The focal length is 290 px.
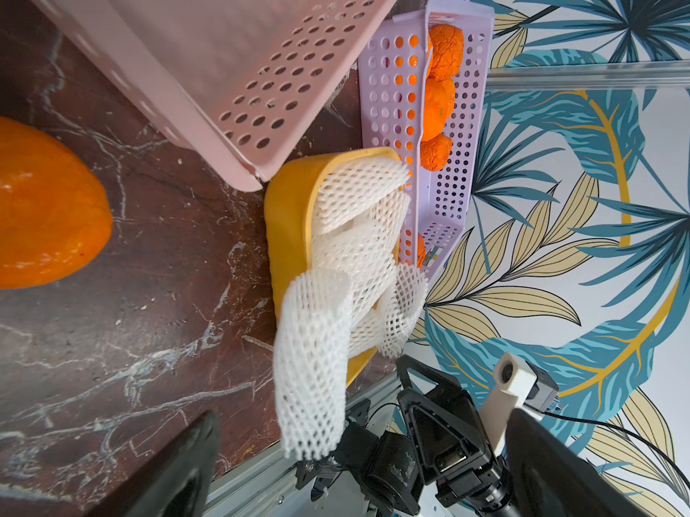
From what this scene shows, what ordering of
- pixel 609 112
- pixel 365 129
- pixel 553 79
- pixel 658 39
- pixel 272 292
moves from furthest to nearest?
pixel 553 79 > pixel 609 112 > pixel 658 39 > pixel 365 129 > pixel 272 292

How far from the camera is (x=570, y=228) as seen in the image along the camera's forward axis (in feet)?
1.99

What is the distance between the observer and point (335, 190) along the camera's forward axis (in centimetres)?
23.5

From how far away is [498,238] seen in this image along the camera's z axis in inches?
26.79

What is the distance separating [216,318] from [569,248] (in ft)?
2.29

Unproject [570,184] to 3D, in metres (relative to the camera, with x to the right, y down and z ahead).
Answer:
(0.504, -0.155, 0.617)

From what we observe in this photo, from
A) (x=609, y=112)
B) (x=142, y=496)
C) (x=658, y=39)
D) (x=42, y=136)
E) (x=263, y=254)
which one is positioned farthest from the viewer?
(x=609, y=112)

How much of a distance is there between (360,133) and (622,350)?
642 mm

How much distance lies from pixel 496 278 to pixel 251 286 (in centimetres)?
60.2

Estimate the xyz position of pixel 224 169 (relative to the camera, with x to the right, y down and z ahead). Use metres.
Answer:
(-0.054, -0.038, 0.135)

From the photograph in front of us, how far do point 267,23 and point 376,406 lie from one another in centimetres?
63.5

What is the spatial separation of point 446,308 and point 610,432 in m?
0.38

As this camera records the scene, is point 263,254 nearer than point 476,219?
Yes

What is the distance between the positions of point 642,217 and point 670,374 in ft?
0.93

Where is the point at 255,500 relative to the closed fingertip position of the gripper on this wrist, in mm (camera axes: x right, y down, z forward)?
(-112, 223, 261)

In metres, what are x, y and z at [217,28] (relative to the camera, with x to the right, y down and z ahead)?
(-0.082, -0.140, 0.193)

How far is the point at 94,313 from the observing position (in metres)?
0.18

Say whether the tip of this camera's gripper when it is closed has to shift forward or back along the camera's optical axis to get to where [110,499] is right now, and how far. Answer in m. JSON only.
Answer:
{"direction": "back", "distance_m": 0.031}

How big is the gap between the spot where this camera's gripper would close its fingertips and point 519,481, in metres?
0.05

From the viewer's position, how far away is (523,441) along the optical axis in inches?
3.22

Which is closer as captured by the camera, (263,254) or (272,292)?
(263,254)

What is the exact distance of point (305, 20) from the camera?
0.23m

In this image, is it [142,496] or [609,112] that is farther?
[609,112]

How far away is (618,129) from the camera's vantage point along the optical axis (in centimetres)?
58.4

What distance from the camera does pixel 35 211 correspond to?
0.12m

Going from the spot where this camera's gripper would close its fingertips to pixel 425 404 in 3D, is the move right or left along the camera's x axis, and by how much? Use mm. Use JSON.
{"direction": "right", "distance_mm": 70}

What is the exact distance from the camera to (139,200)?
0.607 feet
